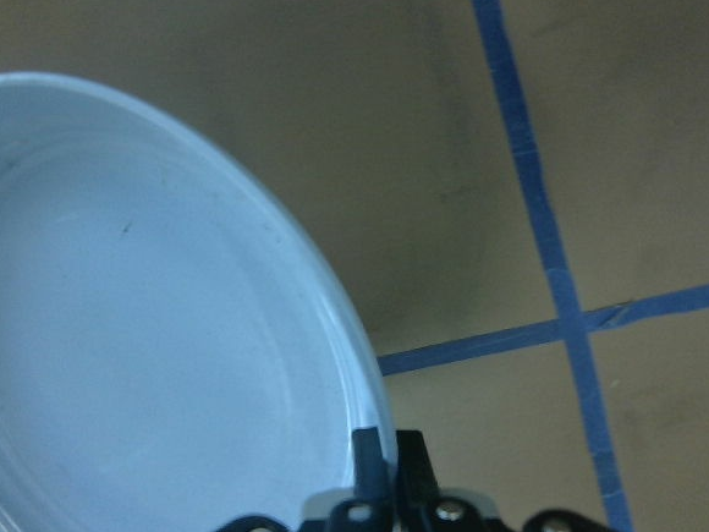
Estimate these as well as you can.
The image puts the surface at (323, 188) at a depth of 25.0 centimetres.
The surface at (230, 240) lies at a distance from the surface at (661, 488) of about 22.4 centimetres.
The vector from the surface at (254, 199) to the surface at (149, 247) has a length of 4.3 centimetres.
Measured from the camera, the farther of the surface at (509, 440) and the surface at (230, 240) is the surface at (509, 440).
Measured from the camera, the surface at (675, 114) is 21.9 centimetres away.
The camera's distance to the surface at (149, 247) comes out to 17.7 centimetres.
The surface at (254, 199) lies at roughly 15.9 centimetres from the camera.
